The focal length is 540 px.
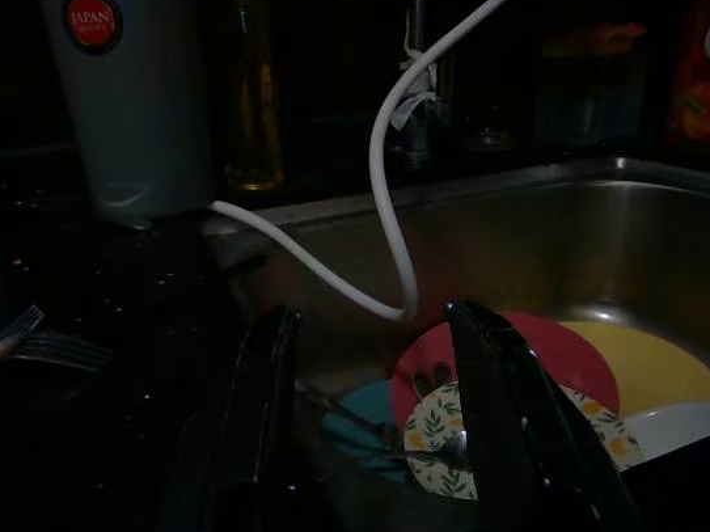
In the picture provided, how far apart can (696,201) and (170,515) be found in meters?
0.655

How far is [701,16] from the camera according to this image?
0.595m

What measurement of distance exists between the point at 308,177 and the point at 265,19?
16.3 centimetres

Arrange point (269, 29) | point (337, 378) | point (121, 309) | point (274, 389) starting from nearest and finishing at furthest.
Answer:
point (274, 389)
point (121, 309)
point (269, 29)
point (337, 378)

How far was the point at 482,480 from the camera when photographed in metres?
0.091

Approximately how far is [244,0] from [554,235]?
0.429m

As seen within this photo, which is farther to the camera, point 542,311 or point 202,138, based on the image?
point 542,311

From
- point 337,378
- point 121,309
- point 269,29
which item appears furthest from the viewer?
point 337,378

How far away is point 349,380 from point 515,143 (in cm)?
35.6

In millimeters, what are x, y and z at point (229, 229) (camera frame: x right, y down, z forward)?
(-119, -34, 498)

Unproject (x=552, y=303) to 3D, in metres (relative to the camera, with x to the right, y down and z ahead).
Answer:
(0.243, 0.046, 0.673)

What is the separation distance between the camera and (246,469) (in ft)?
0.219

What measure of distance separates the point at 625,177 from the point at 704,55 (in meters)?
0.153

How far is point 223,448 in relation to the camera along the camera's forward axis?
2.76 inches

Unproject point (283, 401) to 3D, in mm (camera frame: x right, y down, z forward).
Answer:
(-11, 21, 81)

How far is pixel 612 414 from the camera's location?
0.481 metres

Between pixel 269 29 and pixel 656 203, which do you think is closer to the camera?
pixel 269 29

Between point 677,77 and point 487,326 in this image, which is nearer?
point 487,326

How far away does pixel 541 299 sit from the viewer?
0.667 m

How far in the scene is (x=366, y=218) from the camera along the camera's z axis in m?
0.547

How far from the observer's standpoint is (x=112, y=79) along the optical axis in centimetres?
40.2

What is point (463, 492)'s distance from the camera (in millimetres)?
423

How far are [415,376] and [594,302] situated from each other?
25.8 cm
